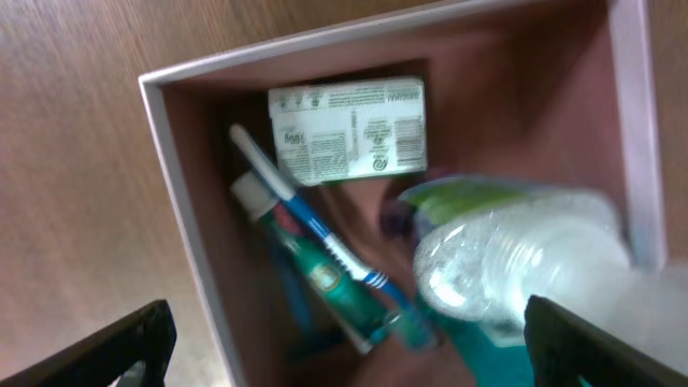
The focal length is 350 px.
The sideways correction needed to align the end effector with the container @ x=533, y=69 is 0.11 metres right.
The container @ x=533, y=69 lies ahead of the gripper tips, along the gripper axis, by 0.14 metres.
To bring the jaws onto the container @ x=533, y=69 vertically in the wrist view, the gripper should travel 0.05 metres up.
